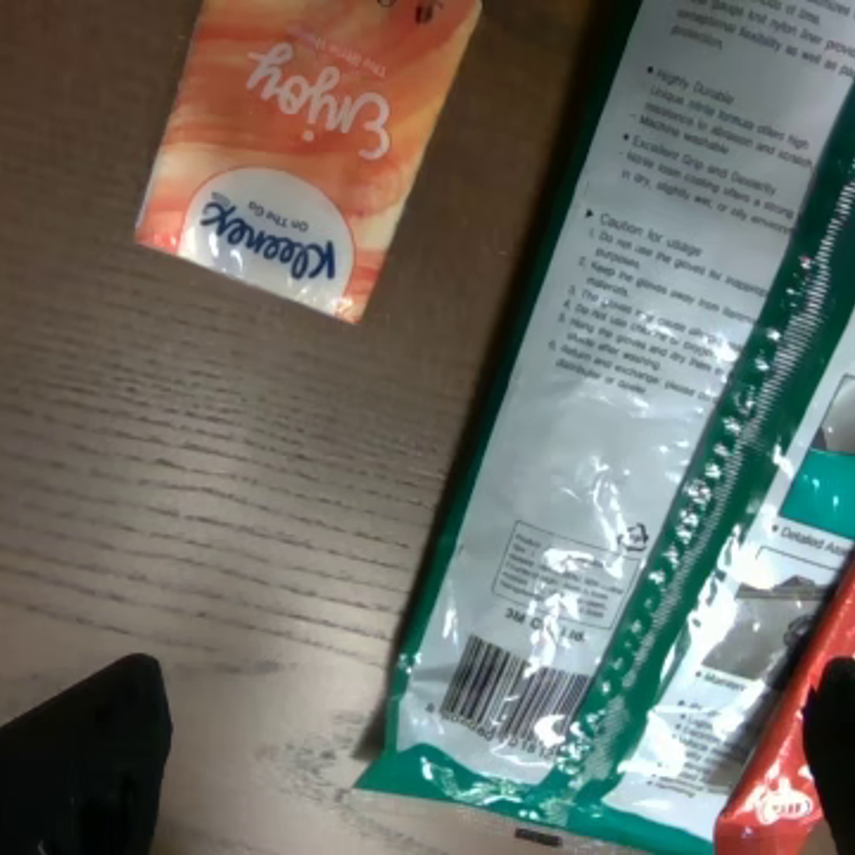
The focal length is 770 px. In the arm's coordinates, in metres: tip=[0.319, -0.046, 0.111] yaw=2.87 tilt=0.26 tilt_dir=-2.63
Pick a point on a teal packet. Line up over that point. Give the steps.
Teal packet: pixel (642, 547)
Spot straight below the gripper: (394, 432)
Offset right in the picture ~ 0.062 m
Offset up in the picture ~ -0.025 m
Picture right, in the arm's axes = (cos(yaw), sin(yaw)) = (cos(2.87), sin(2.87)) = (-0.963, 0.268)
Picture up, in the arm's axes = (-sin(yaw), cos(yaw)) = (-0.268, -0.963)
Move = offset right * picture right + offset up * picture up = 0.062 * (-0.963, 0.268) + (-0.025) * (-0.268, -0.963) = (-0.053, 0.041) m
Goal = tip + move = (0.319, -0.046) + (-0.053, 0.041) = (0.266, -0.005) m
Distance to move = sqrt((-0.053)**2 + 0.041**2) = 0.067 m
Lined up before the move (within 0.02 m)? 0.067 >= 0.02, so no
